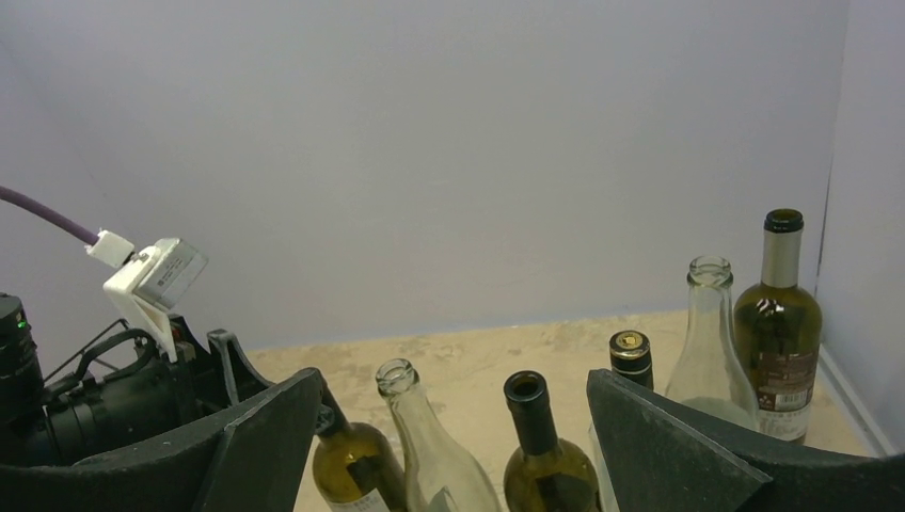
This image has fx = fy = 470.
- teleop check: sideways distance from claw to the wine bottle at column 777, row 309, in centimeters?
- 30.1 centimeters right
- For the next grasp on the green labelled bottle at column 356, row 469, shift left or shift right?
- Left
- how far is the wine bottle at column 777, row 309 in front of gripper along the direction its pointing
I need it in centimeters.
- 20.0 centimeters
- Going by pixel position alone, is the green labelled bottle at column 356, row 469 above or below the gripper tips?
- Below
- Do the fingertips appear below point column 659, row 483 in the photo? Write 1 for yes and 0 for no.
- 0
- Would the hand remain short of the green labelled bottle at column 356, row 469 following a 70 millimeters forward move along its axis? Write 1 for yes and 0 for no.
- 1
